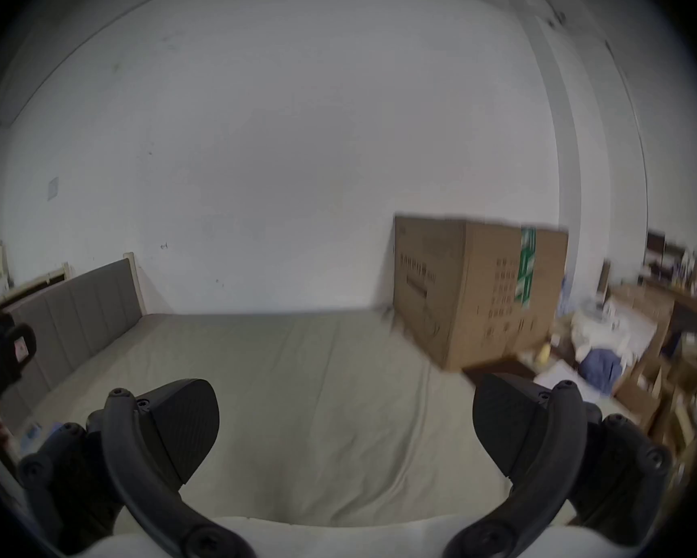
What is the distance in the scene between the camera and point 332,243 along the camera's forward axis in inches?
44.65

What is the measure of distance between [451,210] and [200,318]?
1.50 m

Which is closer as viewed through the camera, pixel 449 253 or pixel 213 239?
pixel 449 253

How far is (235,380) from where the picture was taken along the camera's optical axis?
2.089 feet

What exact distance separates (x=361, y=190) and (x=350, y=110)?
0.43 meters

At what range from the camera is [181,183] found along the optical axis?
927 millimetres

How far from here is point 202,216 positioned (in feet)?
3.27

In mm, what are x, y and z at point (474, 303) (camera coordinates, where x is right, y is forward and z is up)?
(371, 614, -75)

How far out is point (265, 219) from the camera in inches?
41.48

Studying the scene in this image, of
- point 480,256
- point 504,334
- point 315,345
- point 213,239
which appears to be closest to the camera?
point 480,256

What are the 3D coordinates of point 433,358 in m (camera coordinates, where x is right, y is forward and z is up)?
(0.304, 0.757, -0.284)

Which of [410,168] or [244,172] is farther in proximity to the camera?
[410,168]

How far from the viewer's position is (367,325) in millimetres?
1027

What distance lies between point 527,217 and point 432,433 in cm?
153.2

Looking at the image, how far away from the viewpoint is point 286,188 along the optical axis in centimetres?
102.8

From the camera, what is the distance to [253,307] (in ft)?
3.81

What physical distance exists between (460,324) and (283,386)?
0.56 meters

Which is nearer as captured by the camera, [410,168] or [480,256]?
[480,256]

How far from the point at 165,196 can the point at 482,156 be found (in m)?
1.83

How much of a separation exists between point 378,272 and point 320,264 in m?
0.31

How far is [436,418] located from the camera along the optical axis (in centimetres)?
49.9

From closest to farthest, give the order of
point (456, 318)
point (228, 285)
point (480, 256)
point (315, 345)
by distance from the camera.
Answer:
point (480, 256), point (456, 318), point (315, 345), point (228, 285)

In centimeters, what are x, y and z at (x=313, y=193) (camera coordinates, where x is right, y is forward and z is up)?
(-16.9, 105.3, 41.3)
